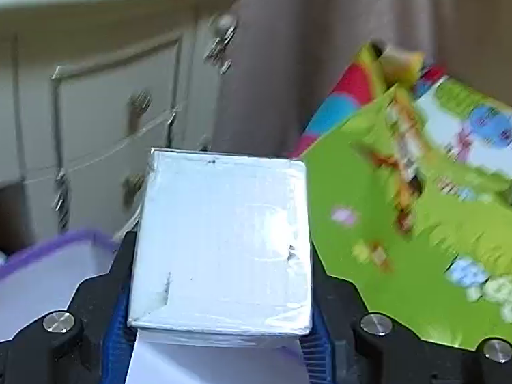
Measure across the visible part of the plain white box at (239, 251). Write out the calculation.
Real size ~ 4.0 cm
Edges: (136, 244), (311, 257)
Apparent size = sqrt((311 - 136)**2 + (257 - 244)**2) = 175 px
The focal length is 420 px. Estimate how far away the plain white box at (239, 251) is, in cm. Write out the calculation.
Depth = focal length * real size / apparent size = 420 * 4.0 / 175 = 9.6 cm
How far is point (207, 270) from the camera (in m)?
0.090
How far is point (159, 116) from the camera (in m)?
0.550
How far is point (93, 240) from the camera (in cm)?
33.8
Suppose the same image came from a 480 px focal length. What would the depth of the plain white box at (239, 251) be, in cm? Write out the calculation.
Depth = focal length * real size / apparent size = 480 * 4.0 / 175 = 11.0 cm
